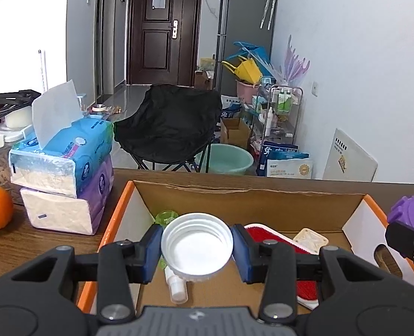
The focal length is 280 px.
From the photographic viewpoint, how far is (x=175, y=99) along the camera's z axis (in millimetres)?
1606

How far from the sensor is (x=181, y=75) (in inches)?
174.40

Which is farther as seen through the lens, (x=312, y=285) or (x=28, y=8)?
(x=28, y=8)

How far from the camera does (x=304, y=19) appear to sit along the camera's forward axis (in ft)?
5.88

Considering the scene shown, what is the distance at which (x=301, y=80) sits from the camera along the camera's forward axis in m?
1.90

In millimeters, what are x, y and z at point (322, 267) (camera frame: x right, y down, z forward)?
(41, 35, 88)

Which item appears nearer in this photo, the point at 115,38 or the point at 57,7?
the point at 57,7

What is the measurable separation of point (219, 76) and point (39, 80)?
73.18 inches

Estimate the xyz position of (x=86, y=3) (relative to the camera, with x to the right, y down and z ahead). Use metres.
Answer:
(-1.277, -1.767, 2.394)

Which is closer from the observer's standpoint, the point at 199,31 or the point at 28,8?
the point at 28,8

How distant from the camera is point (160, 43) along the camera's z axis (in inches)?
163.69

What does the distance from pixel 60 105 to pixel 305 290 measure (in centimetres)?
36.2

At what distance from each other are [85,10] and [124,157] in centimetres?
173.8

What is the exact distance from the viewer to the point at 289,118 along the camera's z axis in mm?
1908

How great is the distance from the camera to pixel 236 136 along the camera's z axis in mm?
2189

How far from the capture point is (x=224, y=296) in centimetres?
27.6

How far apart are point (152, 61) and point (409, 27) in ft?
13.47
